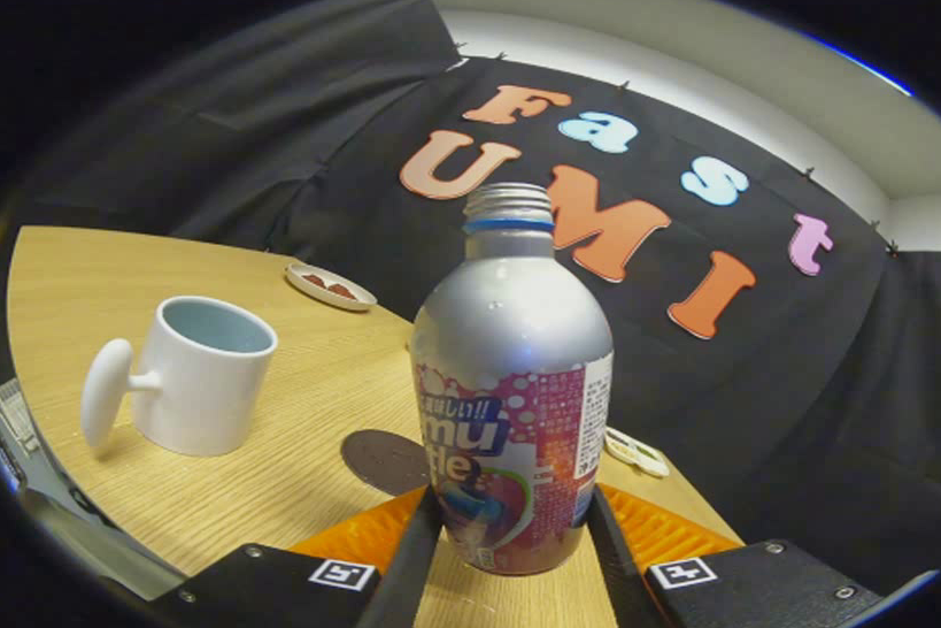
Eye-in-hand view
**Estimate the silver bottle's real width, not how big it looks in the image. Report lengths in mm.**
61

**At what distance from the camera does the silver bottle appear? Report lengths in mm.**
99

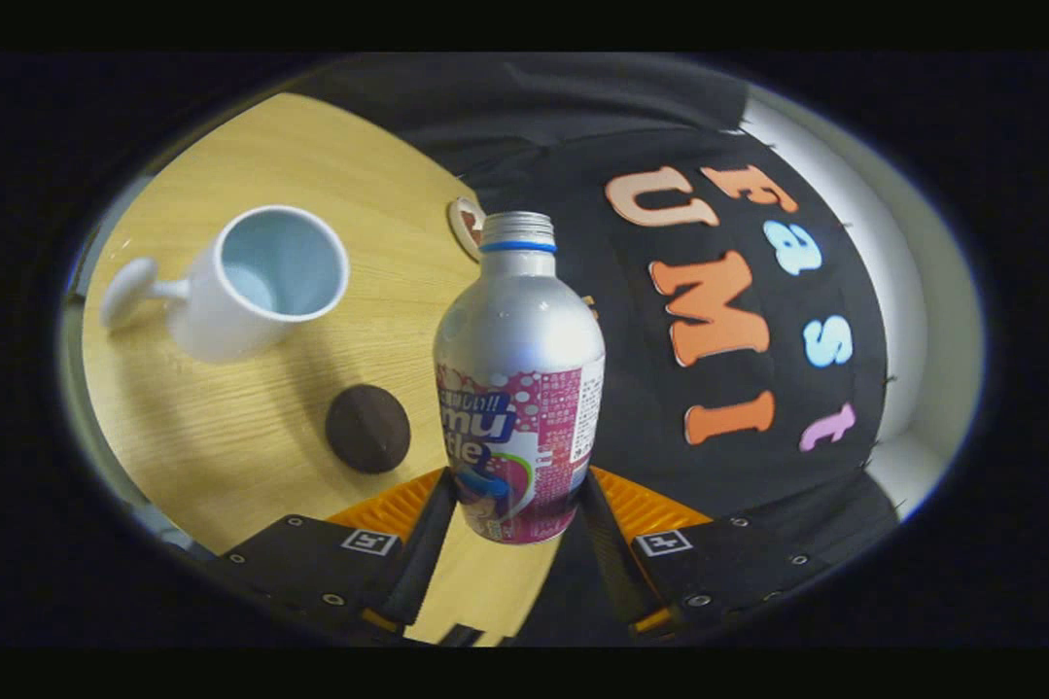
**Estimate the bottle's real width, not how big it looks in the image. Report lengths in mm.**
61

**At what distance from the camera does the bottle appear? Report lengths in mm.**
99

